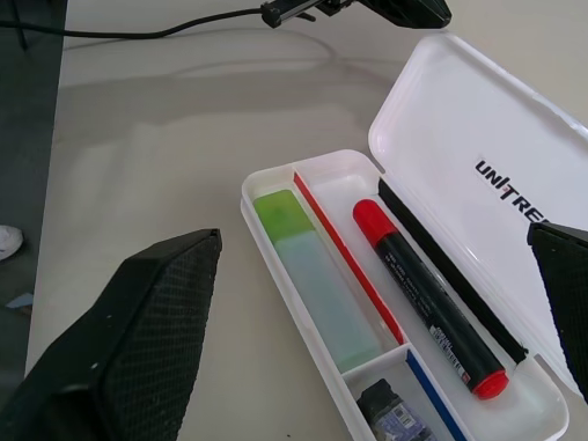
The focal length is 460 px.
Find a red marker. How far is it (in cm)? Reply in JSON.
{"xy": [467, 351], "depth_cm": 20.2}
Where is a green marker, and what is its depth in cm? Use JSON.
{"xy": [348, 336], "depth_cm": 22.0}
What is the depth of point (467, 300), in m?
0.229
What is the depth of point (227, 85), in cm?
36.9
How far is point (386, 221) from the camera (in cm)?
25.3
